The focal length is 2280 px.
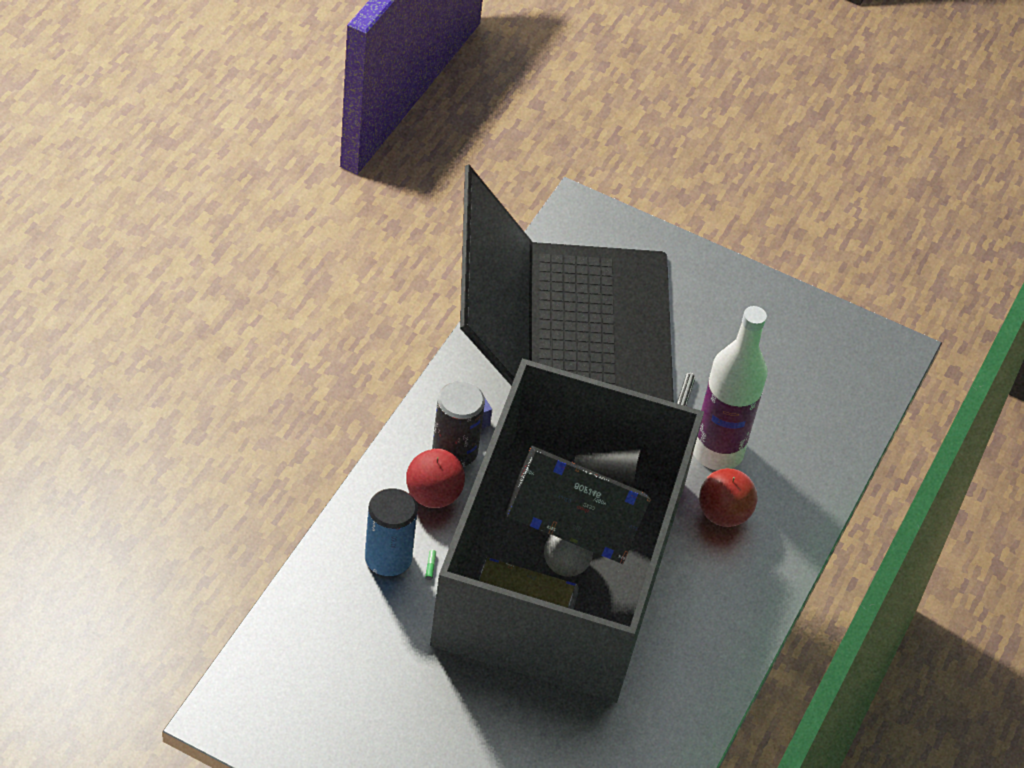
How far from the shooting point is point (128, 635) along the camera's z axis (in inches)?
148.41

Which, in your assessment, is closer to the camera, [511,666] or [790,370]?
[511,666]

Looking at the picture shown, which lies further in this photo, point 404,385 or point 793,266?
point 793,266

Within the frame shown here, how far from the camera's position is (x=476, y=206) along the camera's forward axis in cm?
333.1

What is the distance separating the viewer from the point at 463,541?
2.994 meters

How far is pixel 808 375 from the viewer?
338.8cm

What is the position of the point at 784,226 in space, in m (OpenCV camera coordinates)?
(0.538, -0.311, 4.496)

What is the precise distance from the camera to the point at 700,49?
15.729 ft

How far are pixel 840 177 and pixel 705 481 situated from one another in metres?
1.573

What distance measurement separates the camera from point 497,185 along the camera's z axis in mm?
4491

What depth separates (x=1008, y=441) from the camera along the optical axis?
13.805 ft

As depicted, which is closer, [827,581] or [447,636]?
[447,636]

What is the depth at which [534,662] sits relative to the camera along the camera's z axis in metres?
2.988

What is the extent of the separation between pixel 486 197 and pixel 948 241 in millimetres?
1452

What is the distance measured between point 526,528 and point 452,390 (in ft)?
0.714

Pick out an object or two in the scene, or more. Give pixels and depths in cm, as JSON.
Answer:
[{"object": "bottle", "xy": [733, 396], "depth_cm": 312.9}]

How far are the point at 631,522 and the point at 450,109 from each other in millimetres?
1783

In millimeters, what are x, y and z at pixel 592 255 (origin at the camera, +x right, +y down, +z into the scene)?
(123, -197, 3481)
